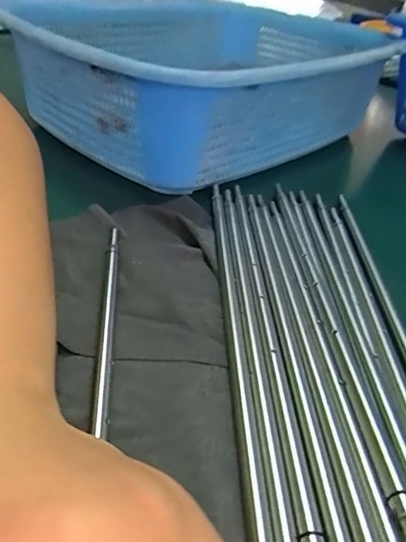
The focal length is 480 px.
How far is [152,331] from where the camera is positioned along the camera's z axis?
220mm

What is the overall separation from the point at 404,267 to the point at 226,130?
0.325m

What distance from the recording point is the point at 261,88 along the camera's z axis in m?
0.291

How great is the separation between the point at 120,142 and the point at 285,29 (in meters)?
0.265

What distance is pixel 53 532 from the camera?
86 mm

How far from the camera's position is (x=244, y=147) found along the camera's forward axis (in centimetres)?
35.4

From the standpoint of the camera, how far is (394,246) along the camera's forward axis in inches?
21.51

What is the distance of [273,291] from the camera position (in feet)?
0.810

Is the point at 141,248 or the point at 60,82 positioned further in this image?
the point at 60,82

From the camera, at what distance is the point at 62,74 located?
0.332 m

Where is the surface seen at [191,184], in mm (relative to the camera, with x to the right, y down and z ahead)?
(-8, -61, 340)

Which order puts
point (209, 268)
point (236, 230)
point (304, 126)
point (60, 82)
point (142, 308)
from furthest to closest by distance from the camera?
point (304, 126) → point (60, 82) → point (236, 230) → point (209, 268) → point (142, 308)

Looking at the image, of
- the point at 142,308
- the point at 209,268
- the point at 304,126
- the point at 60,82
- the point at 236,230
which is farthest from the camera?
the point at 304,126

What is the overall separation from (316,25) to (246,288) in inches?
13.64

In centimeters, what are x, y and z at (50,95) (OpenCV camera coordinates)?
(-11.2, -12.8, 35.9)

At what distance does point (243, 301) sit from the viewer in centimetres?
24.1

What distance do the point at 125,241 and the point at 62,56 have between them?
139mm

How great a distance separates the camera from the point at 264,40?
1.712 ft

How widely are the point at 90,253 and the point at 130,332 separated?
0.073 metres

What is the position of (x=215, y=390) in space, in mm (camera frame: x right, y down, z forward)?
(5, 51, 200)

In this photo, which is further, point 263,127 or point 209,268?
point 263,127

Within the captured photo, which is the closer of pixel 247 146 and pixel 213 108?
pixel 213 108

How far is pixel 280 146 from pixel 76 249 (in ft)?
0.654
